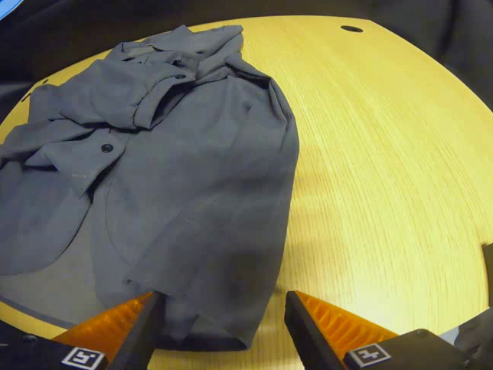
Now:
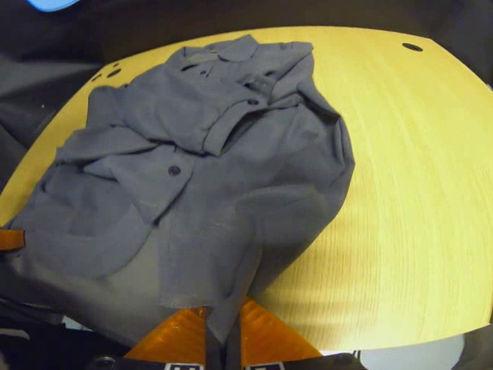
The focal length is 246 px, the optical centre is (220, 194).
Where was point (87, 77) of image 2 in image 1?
[19, 97]
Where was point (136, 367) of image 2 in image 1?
on the gripper
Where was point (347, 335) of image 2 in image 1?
hidden
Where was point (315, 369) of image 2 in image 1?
on the gripper
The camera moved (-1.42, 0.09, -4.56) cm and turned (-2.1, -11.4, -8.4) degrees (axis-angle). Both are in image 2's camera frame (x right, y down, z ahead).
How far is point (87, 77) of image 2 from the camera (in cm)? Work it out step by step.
Same point in image 1: (19, 97)
Lens distortion: too large to triangulate
Estimated depth ≈ 72.7 cm
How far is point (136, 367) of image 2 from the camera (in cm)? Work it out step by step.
Same point in image 1: it moves with the camera, so can't triangulate
Estimated depth ≈ 6.3 cm
